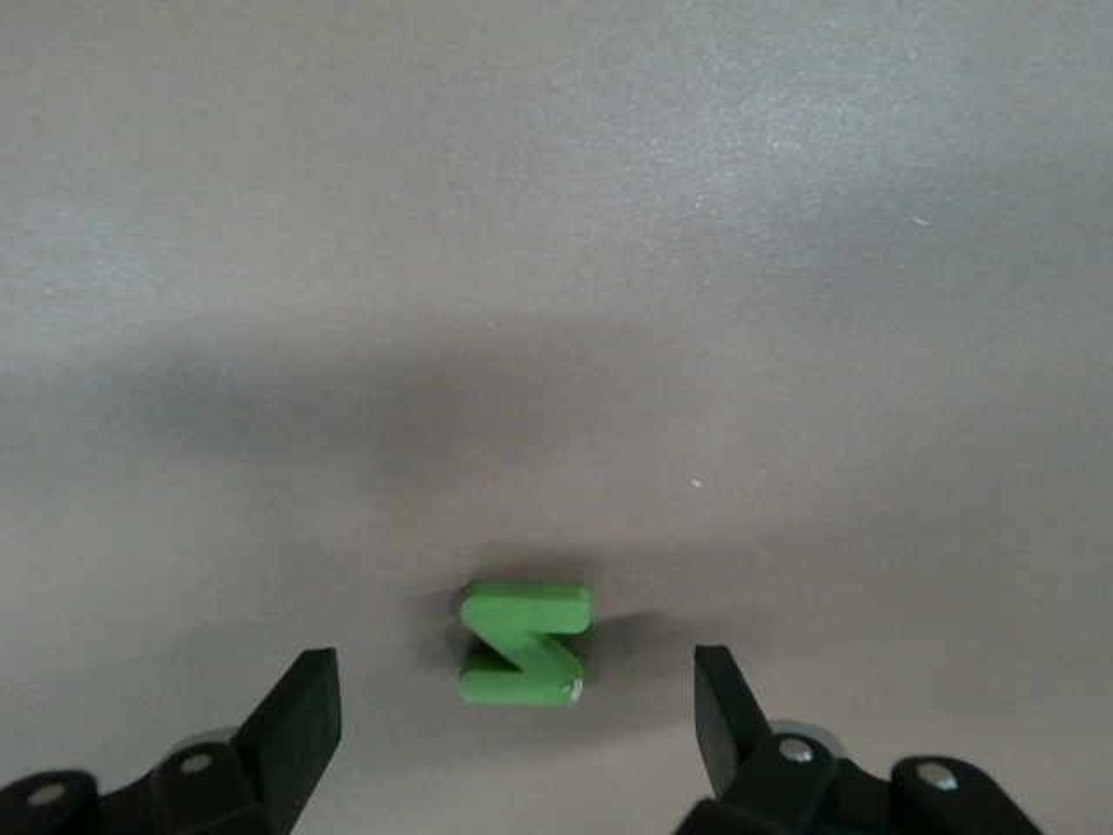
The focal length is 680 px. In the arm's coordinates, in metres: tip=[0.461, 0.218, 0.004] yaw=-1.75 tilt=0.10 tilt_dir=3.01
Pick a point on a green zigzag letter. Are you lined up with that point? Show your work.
Green zigzag letter: pixel (524, 635)
Spot straight below the gripper: (517, 656)
Offset right in the picture ≈ 0.002 m
Offset up in the picture ≈ 0.006 m
Picture right, in the arm's axes = (cos(yaw), sin(yaw)) = (cos(-1.75), sin(-1.75)) = (-0.178, -0.984)
Picture up, in the arm's axes = (-sin(yaw), cos(yaw)) = (0.984, -0.178)
Move = offset right · picture right + offset up · picture up = 0.002 · (-0.178, -0.984) + 0.006 · (0.984, -0.178) = (0.006, -0.003) m
New position = tip + move = (0.461, 0.218) + (0.006, -0.003) = (0.467, 0.215) m
Length of the move = √(0.006² + (-0.003)²) = 0.007 m
Lined up (within 0.02 m)? 0.007 < 0.02, so yes
